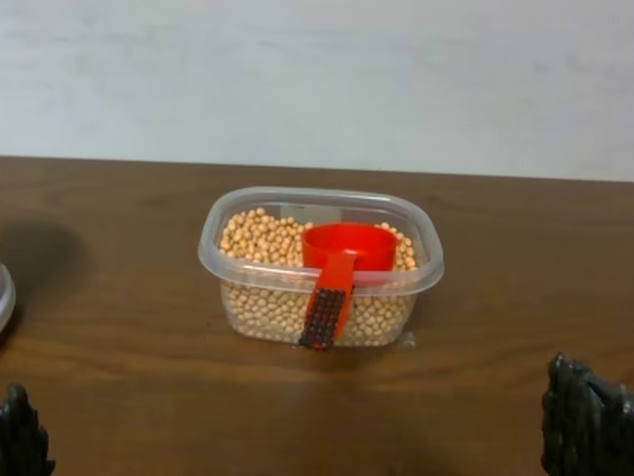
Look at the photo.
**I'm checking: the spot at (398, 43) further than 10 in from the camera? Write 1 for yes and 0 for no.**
1

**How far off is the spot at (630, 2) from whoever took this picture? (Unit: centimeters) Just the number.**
55.4

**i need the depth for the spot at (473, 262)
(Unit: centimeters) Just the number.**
46.4

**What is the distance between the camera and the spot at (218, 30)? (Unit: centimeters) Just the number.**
53.4

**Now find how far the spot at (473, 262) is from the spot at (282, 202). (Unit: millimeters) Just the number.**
186

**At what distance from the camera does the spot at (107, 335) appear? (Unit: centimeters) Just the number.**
34.2

